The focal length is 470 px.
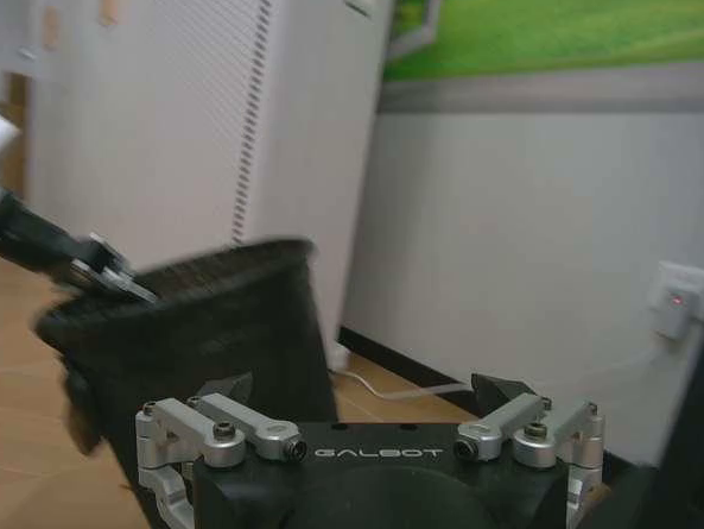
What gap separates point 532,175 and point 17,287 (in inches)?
59.48

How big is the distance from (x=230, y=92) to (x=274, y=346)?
637 millimetres

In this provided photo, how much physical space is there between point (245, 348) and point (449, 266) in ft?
2.80

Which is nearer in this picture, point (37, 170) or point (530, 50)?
point (530, 50)

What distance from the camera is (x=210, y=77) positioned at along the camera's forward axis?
903 millimetres

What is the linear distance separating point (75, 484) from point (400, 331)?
0.81 meters

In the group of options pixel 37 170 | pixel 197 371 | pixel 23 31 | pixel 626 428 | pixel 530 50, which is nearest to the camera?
pixel 197 371

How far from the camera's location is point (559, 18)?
95.7 centimetres

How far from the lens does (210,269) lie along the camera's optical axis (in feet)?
1.74

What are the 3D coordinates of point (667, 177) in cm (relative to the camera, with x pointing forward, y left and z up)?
(82.5, -55.2, 15.2)

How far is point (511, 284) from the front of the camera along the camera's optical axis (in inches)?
40.56

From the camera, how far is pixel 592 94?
91.3 centimetres

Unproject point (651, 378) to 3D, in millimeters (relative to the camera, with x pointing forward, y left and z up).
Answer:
(840, -539, -206)

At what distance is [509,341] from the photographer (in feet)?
3.38

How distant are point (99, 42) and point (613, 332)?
1.67 m

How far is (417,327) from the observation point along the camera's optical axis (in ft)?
3.97

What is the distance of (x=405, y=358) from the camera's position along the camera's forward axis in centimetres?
122.9

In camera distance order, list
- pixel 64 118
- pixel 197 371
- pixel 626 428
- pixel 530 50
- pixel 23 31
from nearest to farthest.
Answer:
pixel 197 371
pixel 626 428
pixel 530 50
pixel 64 118
pixel 23 31

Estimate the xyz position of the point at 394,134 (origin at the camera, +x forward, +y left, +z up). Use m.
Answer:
(1.259, -0.114, 0.347)

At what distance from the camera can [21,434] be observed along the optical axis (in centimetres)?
73.6

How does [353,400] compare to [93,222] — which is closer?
[353,400]

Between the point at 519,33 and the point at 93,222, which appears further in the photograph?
the point at 93,222

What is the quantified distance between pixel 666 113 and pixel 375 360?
860 mm
